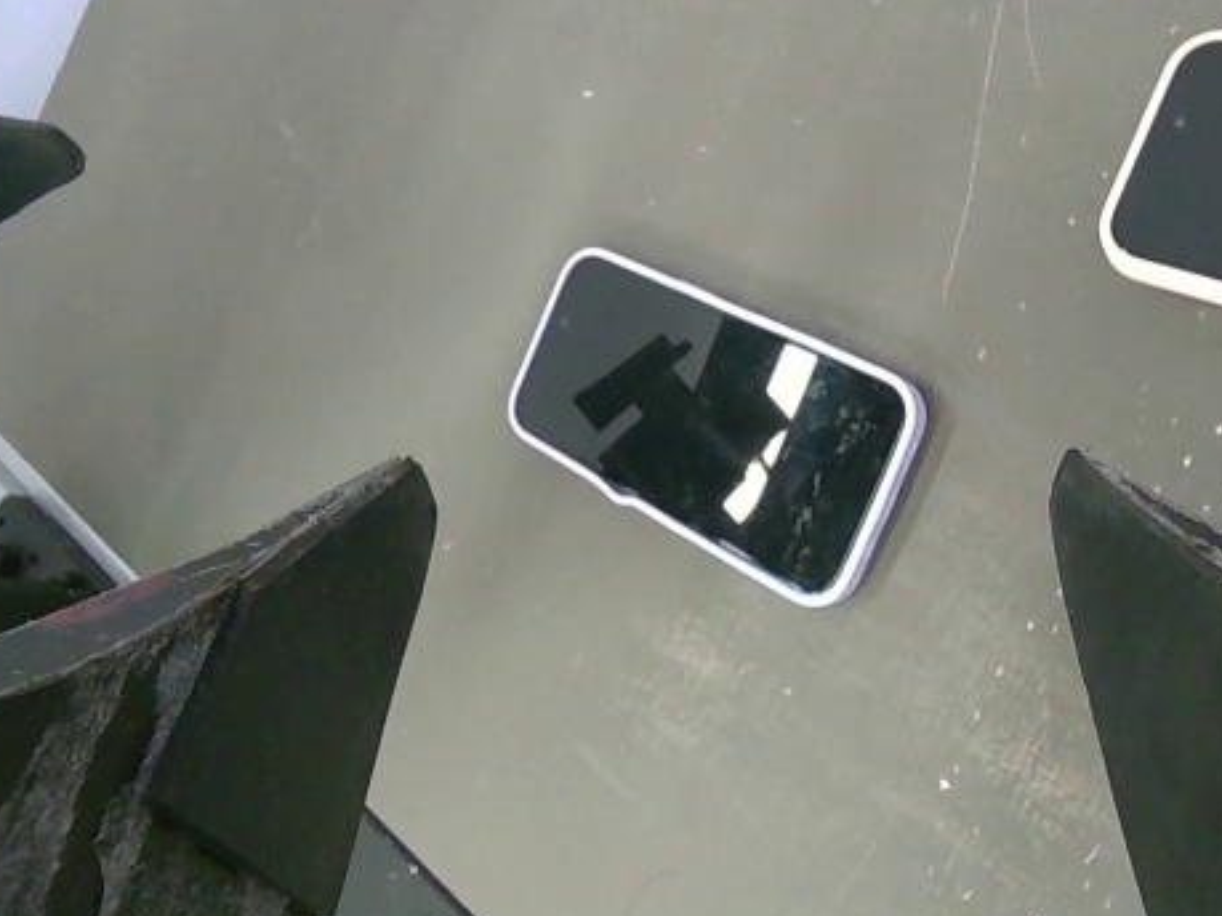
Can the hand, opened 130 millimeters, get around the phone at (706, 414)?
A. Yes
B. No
A. Yes
